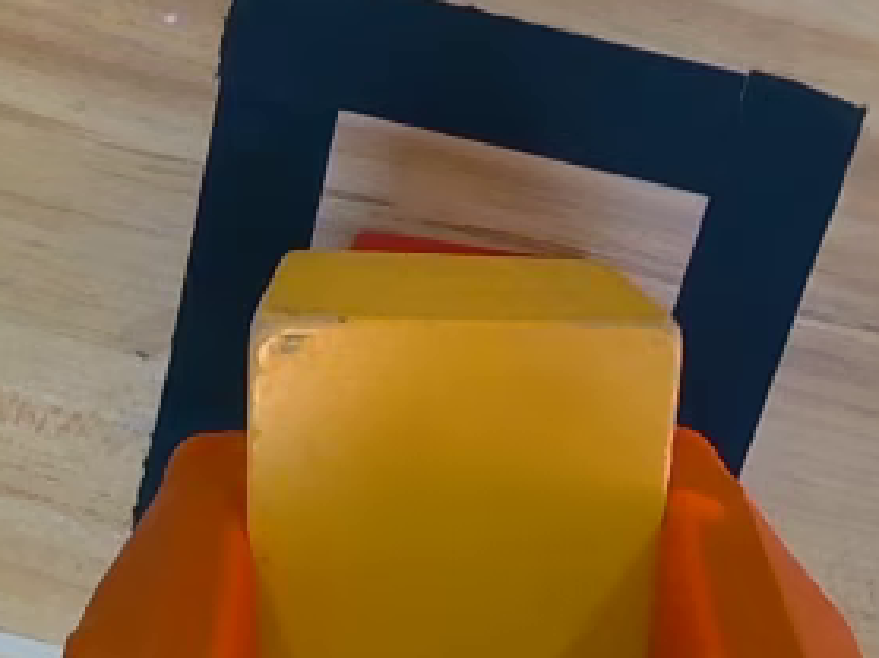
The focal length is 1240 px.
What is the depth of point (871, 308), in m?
0.206
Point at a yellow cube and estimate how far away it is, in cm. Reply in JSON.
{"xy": [463, 419], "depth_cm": 11.9}
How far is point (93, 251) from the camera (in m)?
0.212
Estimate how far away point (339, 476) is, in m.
0.121
